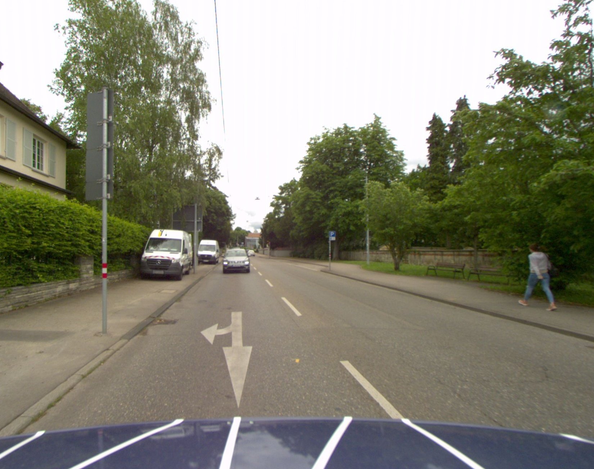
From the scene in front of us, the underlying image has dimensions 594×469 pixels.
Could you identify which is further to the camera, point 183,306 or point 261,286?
point 261,286

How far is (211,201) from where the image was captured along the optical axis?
60.3 m

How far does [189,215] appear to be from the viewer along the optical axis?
66.8 feet

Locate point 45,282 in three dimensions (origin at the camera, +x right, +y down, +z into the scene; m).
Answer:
(-6.94, 1.30, 7.86)

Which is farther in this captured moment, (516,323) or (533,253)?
(533,253)

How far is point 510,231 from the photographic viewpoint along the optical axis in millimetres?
12574

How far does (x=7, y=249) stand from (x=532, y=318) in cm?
1315

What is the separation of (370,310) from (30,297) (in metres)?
9.29

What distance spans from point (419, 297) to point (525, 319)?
167 inches

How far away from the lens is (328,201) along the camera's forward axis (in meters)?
42.7

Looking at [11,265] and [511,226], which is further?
[511,226]

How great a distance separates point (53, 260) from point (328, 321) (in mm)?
7773

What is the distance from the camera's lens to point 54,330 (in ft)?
19.8

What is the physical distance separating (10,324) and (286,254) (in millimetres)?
64466

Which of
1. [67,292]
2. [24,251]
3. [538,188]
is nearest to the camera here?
[24,251]

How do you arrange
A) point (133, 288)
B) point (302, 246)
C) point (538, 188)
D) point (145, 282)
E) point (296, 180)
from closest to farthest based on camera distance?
1. point (538, 188)
2. point (133, 288)
3. point (145, 282)
4. point (302, 246)
5. point (296, 180)

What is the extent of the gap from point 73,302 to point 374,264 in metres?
32.6

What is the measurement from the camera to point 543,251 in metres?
11.4

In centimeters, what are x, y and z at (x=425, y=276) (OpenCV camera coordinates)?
(806, 281, 2326)

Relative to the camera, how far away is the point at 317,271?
31.1m

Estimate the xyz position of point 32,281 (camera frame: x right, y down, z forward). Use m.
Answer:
(-6.96, 1.23, 7.47)

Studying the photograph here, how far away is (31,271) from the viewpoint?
7.28m

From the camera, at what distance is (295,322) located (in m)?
7.93
